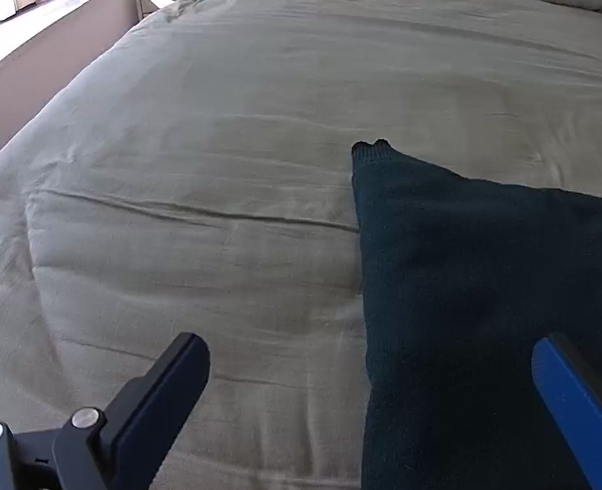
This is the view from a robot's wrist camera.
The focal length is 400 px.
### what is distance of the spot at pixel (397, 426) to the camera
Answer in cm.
I'd estimate 19.4 cm.

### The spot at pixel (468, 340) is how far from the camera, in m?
Looks like 0.225 m.

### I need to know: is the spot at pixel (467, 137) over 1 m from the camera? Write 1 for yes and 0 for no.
0

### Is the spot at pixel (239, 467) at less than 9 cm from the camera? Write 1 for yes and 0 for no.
0

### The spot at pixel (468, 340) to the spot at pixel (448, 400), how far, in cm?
Roughly 4.3 cm.

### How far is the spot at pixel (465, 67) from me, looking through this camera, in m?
Looks like 0.536 m.

